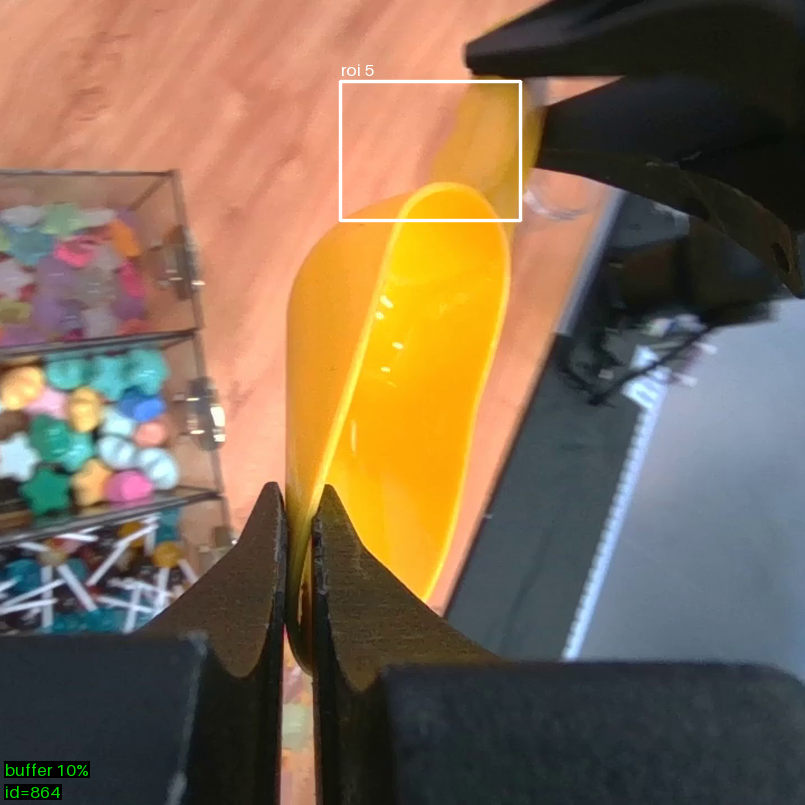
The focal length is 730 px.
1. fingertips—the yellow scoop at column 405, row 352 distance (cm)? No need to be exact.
7 cm.
